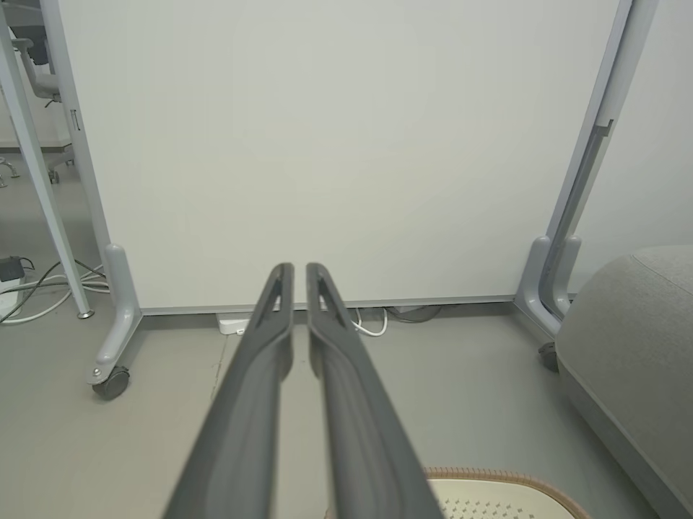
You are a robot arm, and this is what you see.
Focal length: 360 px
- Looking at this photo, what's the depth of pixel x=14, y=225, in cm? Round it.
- around 132 centimetres
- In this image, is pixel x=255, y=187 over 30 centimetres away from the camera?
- yes
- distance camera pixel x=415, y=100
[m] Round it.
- around 0.66 metres
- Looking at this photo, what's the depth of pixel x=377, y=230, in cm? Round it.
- around 78 centimetres
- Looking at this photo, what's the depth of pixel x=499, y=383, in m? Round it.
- around 0.77 metres
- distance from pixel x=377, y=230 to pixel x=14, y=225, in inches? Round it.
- around 61 inches
